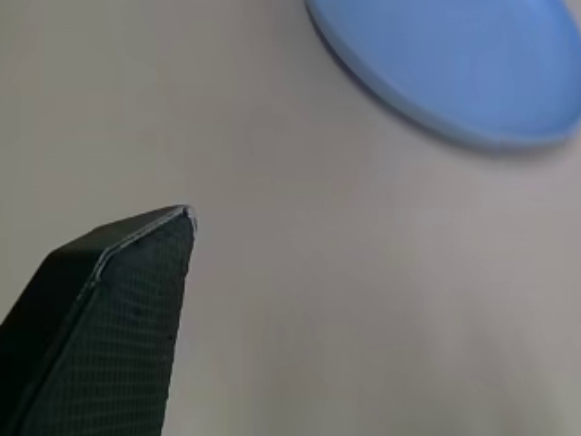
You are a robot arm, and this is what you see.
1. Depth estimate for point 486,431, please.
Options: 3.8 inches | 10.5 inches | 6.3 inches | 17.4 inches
10.5 inches
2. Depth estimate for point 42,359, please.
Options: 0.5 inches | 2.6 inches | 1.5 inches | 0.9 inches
2.6 inches
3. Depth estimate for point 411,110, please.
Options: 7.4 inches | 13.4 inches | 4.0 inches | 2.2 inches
13.4 inches
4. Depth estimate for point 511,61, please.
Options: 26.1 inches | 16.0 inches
16.0 inches
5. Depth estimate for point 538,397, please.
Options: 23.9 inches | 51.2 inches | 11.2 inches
11.2 inches
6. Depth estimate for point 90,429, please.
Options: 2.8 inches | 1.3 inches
2.8 inches
